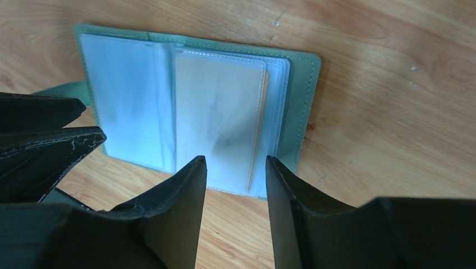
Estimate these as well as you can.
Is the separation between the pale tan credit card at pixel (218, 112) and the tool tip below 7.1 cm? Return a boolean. true
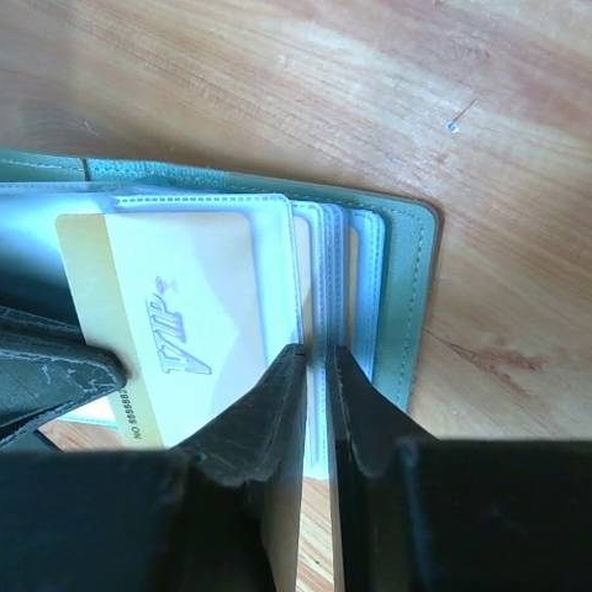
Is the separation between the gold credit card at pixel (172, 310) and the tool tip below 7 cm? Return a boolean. true
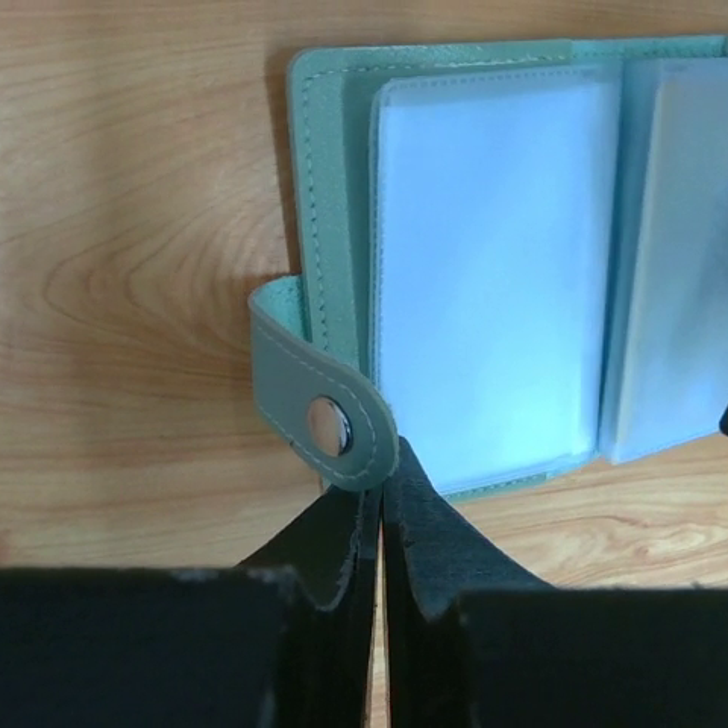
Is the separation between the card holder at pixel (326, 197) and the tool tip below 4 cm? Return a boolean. false
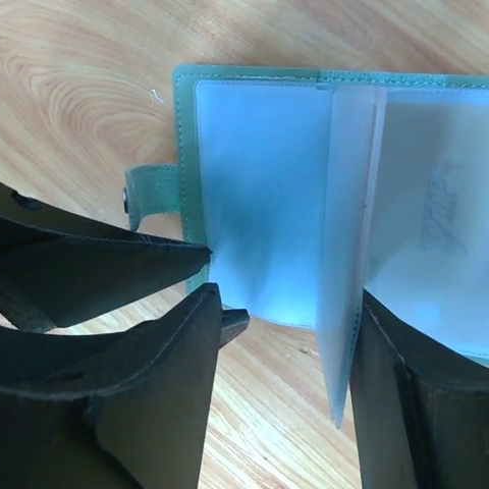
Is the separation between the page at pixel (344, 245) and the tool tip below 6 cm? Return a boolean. true
